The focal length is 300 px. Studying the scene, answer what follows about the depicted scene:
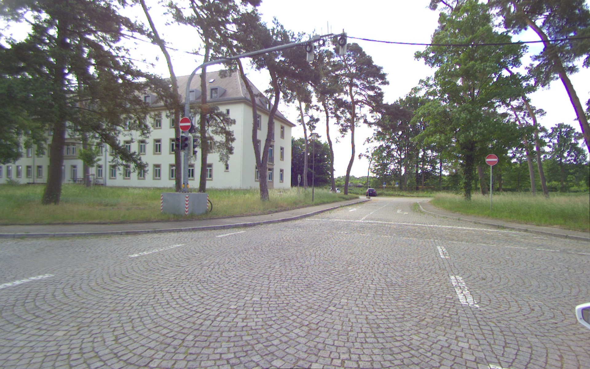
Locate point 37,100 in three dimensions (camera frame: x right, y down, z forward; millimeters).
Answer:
(-8994, -2872, 10498)

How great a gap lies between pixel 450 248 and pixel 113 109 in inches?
631

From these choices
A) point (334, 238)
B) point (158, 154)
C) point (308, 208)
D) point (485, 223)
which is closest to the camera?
point (334, 238)

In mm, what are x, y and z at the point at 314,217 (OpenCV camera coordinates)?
(831, 1423, 14437)

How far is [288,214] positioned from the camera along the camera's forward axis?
1518cm

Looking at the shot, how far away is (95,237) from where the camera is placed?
8202 mm

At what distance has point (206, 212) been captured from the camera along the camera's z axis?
13.5 meters

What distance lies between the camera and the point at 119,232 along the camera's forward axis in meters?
9.43

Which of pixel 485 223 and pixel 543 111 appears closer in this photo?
pixel 485 223

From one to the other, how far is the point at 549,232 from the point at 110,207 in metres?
18.5

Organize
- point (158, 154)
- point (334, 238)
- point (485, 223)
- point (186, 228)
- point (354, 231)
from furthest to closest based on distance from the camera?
point (158, 154) → point (485, 223) → point (186, 228) → point (354, 231) → point (334, 238)

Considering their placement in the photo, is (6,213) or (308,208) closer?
(6,213)

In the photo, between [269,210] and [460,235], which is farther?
[269,210]

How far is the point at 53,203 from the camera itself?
13301 millimetres

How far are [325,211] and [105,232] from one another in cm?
1129

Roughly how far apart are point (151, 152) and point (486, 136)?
4121 centimetres

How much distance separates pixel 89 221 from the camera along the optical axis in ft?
35.1

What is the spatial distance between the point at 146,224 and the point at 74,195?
30.1 feet

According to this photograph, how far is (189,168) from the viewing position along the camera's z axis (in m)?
41.6

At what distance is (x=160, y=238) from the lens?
8.17 metres

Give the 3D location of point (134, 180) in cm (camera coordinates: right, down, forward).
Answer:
(-2431, -90, 4510)

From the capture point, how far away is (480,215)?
52.9ft

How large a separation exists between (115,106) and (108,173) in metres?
34.6
